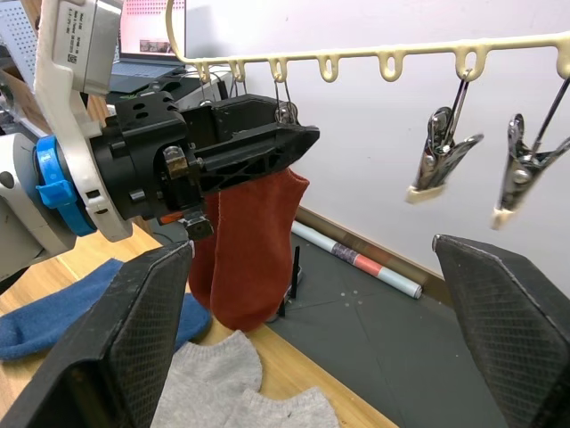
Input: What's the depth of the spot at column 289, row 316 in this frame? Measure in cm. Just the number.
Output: 104.2
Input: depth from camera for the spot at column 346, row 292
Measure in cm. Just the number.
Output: 110.5
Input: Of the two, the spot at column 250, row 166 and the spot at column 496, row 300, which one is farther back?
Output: spot at column 250, row 166
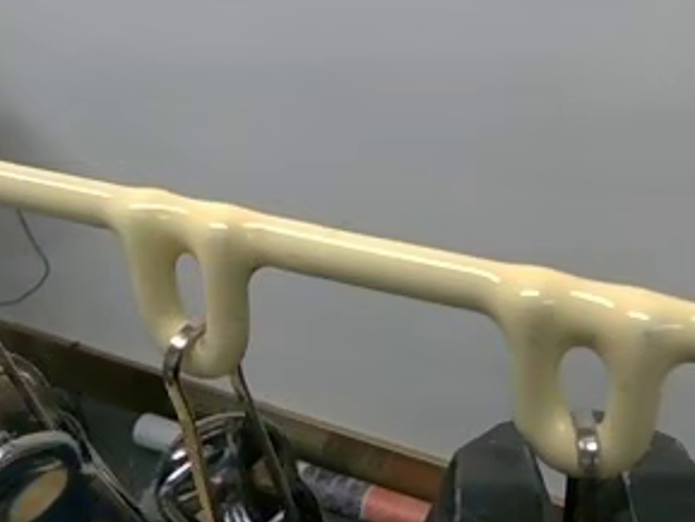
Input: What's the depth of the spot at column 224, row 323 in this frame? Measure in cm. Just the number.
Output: 9.7
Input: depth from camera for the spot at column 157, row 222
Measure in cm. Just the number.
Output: 9.5
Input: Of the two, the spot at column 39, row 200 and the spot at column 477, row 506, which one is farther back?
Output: spot at column 39, row 200
